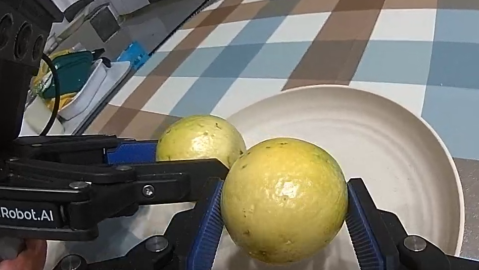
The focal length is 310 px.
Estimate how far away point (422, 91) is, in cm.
22.0
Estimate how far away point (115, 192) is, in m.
0.10
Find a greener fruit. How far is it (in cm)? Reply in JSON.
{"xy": [201, 140], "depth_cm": 14.9}
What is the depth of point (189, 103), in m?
0.33
